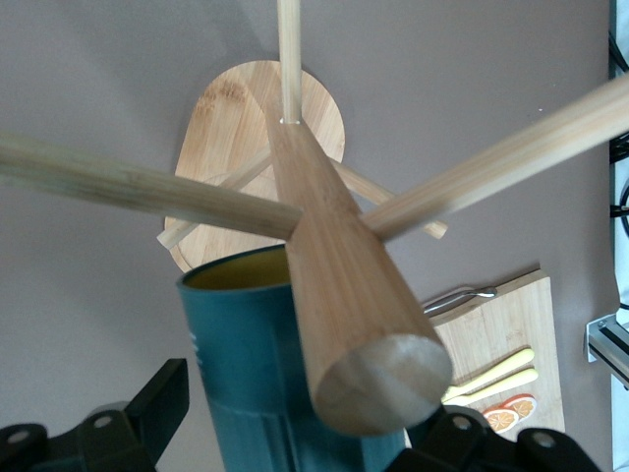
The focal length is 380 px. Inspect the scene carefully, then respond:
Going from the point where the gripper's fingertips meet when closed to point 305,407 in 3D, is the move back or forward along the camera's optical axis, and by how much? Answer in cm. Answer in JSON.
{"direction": "back", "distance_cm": 5.6}

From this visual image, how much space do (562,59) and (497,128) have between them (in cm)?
7.6

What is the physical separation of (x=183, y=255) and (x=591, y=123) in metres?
0.336

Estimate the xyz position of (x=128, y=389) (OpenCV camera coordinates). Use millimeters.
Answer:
(-216, 171, 431)

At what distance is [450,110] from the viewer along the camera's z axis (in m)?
0.340

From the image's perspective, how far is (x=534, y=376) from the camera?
49.8cm

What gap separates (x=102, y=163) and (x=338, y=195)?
67 millimetres

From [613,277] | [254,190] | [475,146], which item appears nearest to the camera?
[254,190]

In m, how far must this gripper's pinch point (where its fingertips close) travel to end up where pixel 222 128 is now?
0.220

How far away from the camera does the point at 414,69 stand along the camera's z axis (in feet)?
1.044

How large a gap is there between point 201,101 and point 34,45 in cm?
11.8

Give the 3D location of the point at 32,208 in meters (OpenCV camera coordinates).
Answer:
(-0.243, -0.027, 0.322)

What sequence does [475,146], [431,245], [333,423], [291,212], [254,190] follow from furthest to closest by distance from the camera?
[431,245] > [475,146] > [254,190] > [291,212] > [333,423]

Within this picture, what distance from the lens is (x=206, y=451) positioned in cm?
50.0

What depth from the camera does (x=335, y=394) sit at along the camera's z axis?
7.0cm

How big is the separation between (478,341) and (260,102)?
369mm

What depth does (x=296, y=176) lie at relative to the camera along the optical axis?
0.137m

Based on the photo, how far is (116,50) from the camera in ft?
0.916

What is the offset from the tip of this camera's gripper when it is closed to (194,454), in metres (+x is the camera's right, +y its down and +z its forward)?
(-0.153, 0.221, 0.335)

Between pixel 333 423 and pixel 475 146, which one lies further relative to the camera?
pixel 475 146

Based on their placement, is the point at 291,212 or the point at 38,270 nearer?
the point at 291,212

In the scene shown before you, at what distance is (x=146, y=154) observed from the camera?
1.038 feet

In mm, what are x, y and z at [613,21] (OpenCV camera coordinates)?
(257, -190, 330)

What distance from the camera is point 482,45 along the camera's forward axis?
0.318 m

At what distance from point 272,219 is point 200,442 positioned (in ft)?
1.614

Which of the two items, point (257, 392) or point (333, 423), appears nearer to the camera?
point (333, 423)

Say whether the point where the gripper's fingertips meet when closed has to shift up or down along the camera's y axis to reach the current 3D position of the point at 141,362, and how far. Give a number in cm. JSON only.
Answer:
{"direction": "down", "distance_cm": 7.2}
